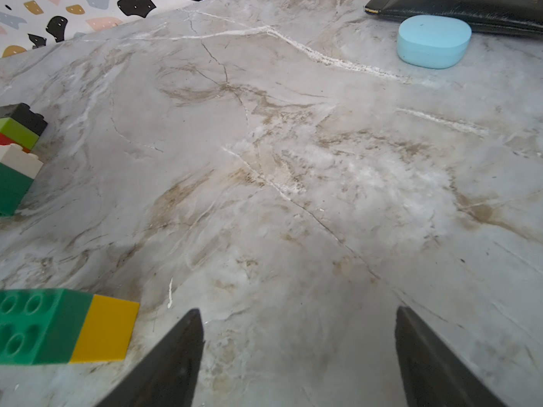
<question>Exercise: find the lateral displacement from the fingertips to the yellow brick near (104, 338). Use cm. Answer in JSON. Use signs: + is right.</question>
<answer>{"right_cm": -11.8}</answer>
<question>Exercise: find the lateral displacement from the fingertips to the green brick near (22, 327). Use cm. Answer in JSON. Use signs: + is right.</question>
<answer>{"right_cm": -13.9}</answer>
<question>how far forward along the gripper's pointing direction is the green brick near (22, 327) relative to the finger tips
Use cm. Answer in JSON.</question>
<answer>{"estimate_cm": 2.0}</answer>
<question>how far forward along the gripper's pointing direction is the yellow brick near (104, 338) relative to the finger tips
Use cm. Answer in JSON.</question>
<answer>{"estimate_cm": 3.4}</answer>
